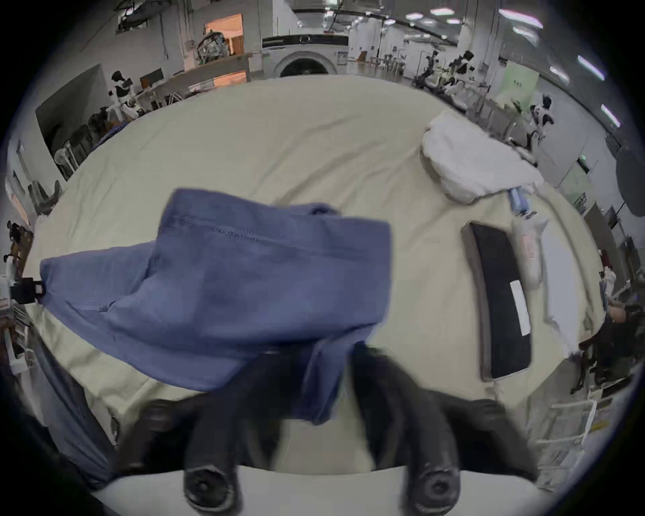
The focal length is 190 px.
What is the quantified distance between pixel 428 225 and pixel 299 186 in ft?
0.465

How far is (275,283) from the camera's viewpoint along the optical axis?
131mm

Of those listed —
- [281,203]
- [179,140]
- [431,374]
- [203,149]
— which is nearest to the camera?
[431,374]

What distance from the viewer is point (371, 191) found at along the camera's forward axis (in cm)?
19.2

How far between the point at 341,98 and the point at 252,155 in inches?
12.31

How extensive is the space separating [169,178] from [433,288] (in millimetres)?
366

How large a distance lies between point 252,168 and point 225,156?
0.216 ft

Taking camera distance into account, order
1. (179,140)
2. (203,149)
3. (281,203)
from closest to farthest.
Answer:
(281,203) < (203,149) < (179,140)

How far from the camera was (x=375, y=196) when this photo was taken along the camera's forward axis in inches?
7.44

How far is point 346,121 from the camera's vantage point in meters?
0.278

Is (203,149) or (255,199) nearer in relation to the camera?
(255,199)

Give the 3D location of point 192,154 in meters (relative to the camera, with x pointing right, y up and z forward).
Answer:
(-0.217, 0.172, 0.239)

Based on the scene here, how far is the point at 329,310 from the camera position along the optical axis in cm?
11.9

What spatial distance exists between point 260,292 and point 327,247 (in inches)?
2.39

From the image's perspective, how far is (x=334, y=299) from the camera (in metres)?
0.125

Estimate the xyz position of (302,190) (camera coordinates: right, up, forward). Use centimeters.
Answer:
(-2.0, 7.1, 19.1)

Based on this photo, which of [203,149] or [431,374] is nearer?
[431,374]

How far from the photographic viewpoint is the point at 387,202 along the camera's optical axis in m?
0.186

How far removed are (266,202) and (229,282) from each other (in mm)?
93

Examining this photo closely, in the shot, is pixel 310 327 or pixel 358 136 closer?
pixel 310 327

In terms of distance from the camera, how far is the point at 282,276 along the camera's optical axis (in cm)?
13.4

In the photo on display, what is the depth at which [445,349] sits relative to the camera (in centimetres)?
12.1

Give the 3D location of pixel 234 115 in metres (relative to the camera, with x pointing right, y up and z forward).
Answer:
(-0.188, 0.307, 0.309)
